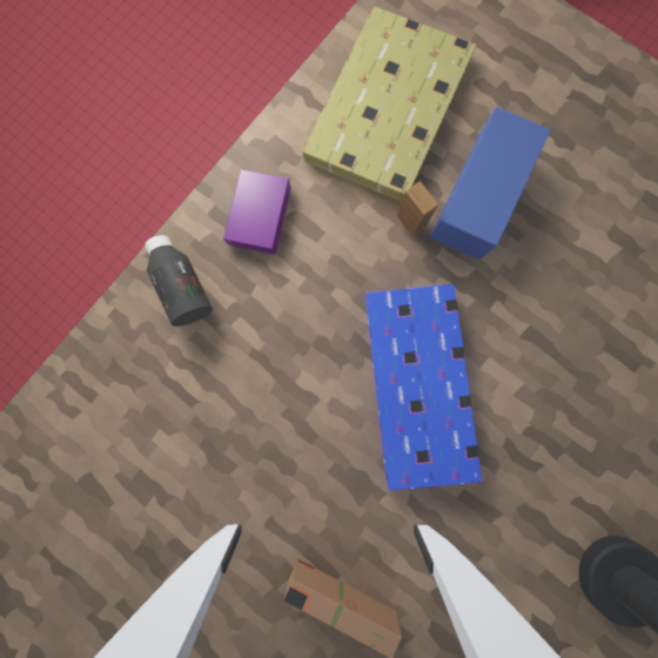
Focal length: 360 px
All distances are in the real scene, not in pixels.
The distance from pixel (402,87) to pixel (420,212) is 19.4 centimetres.
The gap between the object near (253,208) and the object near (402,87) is 4.0 centimetres.
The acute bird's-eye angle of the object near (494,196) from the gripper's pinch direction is 64 degrees.
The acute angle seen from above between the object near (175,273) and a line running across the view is 63 degrees.
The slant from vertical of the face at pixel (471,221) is 90 degrees.
